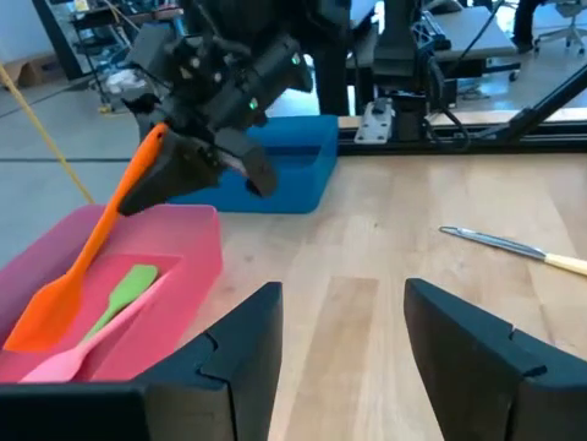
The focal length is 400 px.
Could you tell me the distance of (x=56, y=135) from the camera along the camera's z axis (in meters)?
3.84

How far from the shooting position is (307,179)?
18.84 inches

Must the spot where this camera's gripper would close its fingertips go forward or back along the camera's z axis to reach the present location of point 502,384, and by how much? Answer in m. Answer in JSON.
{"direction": "back", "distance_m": 0.048}

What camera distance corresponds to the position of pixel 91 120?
160.30 inches

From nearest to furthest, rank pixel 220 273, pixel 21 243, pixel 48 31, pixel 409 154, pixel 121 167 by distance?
pixel 220 273
pixel 409 154
pixel 21 243
pixel 121 167
pixel 48 31

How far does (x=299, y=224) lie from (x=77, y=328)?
0.26 metres

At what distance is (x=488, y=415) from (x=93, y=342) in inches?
14.75

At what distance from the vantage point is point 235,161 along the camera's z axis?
287 mm

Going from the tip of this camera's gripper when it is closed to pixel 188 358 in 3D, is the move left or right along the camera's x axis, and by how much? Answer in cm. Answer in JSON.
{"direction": "left", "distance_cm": 3.0}

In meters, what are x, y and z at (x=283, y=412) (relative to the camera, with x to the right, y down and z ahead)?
(-0.007, 0.140, 0.287)

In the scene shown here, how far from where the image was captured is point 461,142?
57.3 cm

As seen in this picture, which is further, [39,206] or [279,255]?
[39,206]

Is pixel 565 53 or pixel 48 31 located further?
pixel 48 31

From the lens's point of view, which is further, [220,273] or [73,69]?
[73,69]

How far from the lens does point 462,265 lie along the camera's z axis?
1.264 ft

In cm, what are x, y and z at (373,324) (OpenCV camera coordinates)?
(7.0, 9.0, 34.3)

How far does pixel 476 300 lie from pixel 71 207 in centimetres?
265.8

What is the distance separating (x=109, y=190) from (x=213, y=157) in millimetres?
2572

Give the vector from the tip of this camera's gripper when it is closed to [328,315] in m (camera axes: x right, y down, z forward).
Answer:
(0.019, 0.066, 0.250)

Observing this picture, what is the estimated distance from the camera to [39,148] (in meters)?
3.56

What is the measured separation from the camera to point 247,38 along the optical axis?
32.2cm

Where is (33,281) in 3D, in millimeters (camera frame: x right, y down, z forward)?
(-268, 63, 412)

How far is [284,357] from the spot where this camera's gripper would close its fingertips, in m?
0.24

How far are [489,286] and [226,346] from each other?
1.141 ft

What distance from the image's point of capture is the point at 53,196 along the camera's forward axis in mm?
2665

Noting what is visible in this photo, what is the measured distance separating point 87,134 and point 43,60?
2.55 m

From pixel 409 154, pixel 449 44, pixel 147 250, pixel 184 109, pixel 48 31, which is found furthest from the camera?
pixel 48 31
